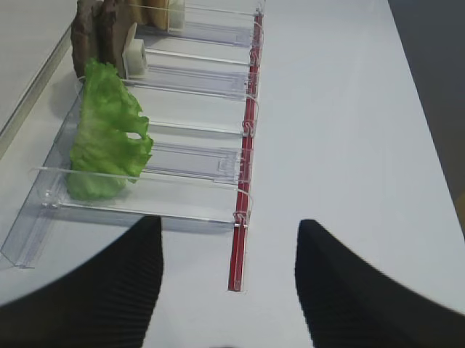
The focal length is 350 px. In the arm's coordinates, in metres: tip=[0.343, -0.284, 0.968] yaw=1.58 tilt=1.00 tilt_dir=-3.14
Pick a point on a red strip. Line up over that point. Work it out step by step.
Red strip: pixel (243, 209)
Where the gripper would land: (231, 333)
Offset right in the image ~ 0.011 m
Offset up in the image ~ 0.103 m
Image right, in the arm's axes = (cos(yaw), sin(yaw)) = (cos(1.58), sin(1.58)) = (-0.009, 1.000)
Image up, in the arm's axes = (-sin(yaw), cos(yaw)) = (-1.000, -0.009)
Move = offset right * image right + offset up * image up = 0.011 * (-0.009, 1.000) + 0.103 * (-1.000, -0.009) = (-0.103, 0.010) m
Target = tip + move = (0.343, -0.284) + (-0.103, 0.010) = (0.240, -0.274) m
Distance to move = sqrt((-0.103)**2 + 0.010**2) = 0.103 m
Lined up already (within 0.02 m)? 0.103 >= 0.02, so no
